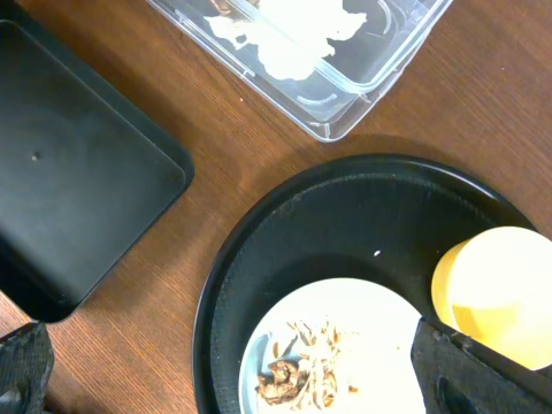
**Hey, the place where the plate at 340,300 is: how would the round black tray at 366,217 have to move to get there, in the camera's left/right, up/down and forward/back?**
Left: 1.2 in, down: 3.0 in, back: 0.8 in

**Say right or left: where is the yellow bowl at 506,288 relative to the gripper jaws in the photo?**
Right

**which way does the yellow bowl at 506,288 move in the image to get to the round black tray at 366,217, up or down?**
Up

